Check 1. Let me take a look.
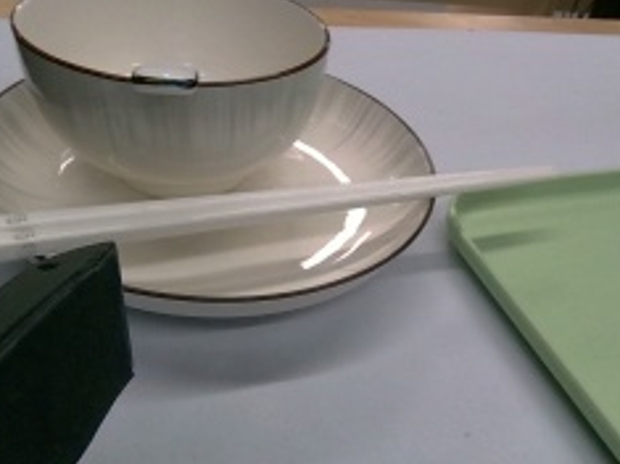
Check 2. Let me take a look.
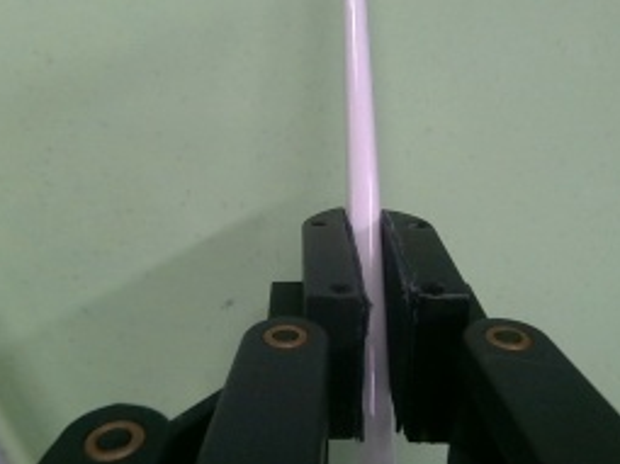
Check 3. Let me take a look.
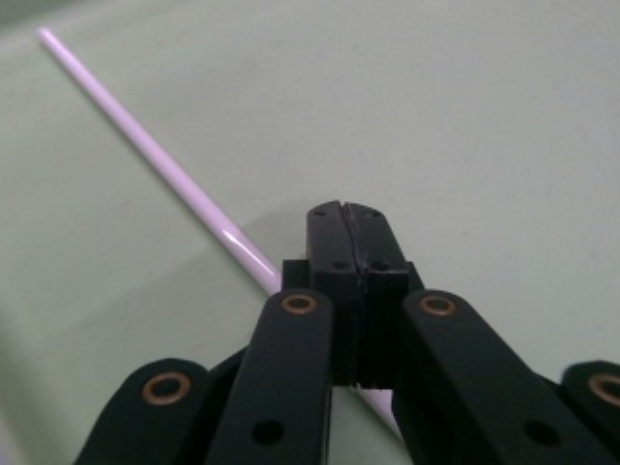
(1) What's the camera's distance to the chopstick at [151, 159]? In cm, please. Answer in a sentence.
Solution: In this image, the depth of the chopstick at [151, 159] is roughly 11.3 centimeters.
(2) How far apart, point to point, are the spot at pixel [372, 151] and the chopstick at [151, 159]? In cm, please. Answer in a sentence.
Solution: A string stretched from the spot at pixel [372, 151] to the chopstick at [151, 159] would measure 6.3 centimeters.
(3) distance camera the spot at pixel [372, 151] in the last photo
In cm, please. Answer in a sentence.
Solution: The distance from the camera to the spot at pixel [372, 151] in the last photo is 12.7 centimeters.
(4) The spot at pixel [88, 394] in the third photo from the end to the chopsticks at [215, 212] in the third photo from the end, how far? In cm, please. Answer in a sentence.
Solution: A straight line from the spot at pixel [88, 394] in the third photo from the end to the chopsticks at [215, 212] in the third photo from the end would be 13.3 centimeters long.
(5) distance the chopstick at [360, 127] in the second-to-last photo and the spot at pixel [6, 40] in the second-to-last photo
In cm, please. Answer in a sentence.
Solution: The distance of the chopstick at [360, 127] in the second-to-last photo from the spot at pixel [6, 40] in the second-to-last photo is about 8.3 centimeters.
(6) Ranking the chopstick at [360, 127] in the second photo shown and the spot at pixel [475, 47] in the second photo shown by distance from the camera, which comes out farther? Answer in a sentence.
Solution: Between the chopstick at [360, 127] in the second photo shown and the spot at pixel [475, 47] in the second photo shown, the more distant from the lens is the spot at pixel [475, 47] in the second photo shown.
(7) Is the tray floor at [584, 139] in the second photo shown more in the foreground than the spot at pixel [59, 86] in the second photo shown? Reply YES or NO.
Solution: NO
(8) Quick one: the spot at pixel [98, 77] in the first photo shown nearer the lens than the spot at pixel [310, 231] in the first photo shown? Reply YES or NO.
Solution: YES
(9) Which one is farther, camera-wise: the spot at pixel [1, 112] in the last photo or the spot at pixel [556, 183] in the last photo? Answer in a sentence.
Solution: Of the two, the spot at pixel [1, 112] in the last photo and the spot at pixel [556, 183] in the last photo, the farther is the spot at pixel [556, 183] in the last photo.
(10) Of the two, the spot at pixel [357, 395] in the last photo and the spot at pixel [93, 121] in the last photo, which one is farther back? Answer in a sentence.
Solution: Of the spot at pixel [357, 395] in the last photo and the spot at pixel [93, 121] in the last photo, the more remote from the camera is the spot at pixel [93, 121] in the last photo.
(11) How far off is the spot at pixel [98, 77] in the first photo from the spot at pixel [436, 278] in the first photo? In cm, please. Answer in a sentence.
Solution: The 3D distance between the spot at pixel [436, 278] in the first photo and the spot at pixel [98, 77] in the first photo comes to 14.7 centimeters.
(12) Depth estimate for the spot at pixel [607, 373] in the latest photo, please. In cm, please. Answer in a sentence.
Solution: The distance from the camera to the spot at pixel [607, 373] in the latest photo is 6.0 centimeters.
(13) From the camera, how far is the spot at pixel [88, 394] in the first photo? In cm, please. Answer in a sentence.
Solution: The spot at pixel [88, 394] in the first photo is at a depth of 7.9 centimeters.
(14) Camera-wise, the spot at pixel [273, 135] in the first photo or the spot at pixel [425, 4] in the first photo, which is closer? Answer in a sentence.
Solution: Of the spot at pixel [273, 135] in the first photo and the spot at pixel [425, 4] in the first photo, the camera is closer to the spot at pixel [273, 135] in the first photo.
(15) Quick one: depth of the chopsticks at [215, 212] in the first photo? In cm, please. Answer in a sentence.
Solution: Seen from the camera, the chopsticks at [215, 212] in the first photo lies at a depth of 20.8 centimeters.
